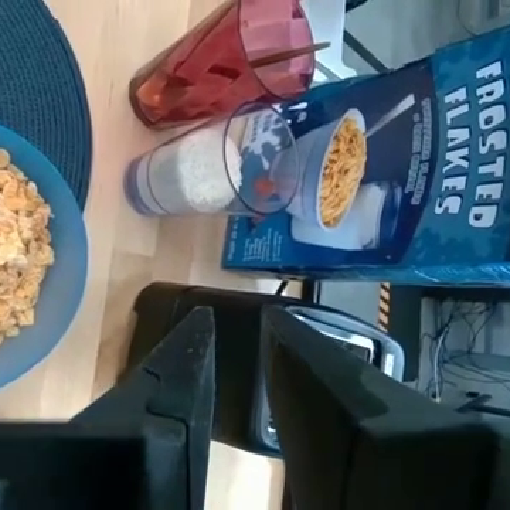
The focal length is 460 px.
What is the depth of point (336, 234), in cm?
42.1
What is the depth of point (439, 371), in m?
3.43
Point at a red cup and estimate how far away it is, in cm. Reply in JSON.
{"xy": [230, 65], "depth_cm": 34.1}
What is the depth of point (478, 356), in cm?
334.8
